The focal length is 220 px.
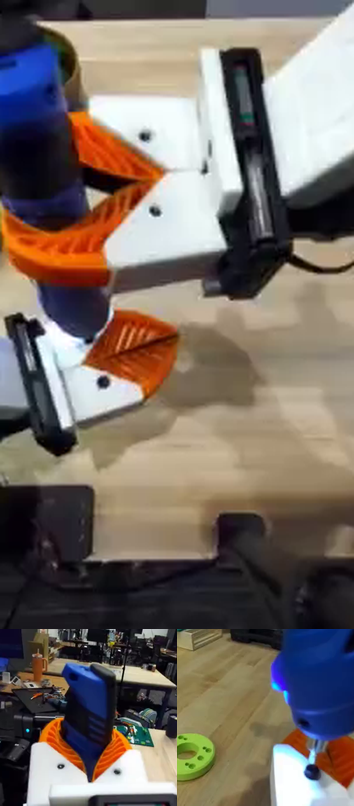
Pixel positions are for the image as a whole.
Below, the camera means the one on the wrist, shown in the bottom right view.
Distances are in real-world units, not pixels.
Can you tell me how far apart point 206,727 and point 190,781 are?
128mm

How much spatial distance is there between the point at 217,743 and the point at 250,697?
0.171 meters

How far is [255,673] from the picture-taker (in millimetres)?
640

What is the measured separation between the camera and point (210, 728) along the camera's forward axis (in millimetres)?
431

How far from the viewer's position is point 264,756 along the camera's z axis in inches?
15.19

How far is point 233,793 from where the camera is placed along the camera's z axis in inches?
12.63

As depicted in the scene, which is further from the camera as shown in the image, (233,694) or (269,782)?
(233,694)

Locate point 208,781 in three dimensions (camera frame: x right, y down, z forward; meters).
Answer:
(-0.087, 0.097, 0.332)

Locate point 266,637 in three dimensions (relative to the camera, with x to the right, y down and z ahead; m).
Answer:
(0.002, -0.286, 0.800)

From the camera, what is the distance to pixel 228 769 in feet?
1.163

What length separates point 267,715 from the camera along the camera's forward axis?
482mm

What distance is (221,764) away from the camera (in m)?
0.361

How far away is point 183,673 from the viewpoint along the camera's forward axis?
59.6 cm

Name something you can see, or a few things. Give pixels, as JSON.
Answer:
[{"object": "white holder", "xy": [324, 791]}]

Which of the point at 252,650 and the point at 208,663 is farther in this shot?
the point at 252,650

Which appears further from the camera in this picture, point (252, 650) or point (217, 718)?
point (252, 650)

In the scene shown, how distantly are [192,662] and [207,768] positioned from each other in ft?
1.367

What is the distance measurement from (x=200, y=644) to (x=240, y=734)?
0.462m
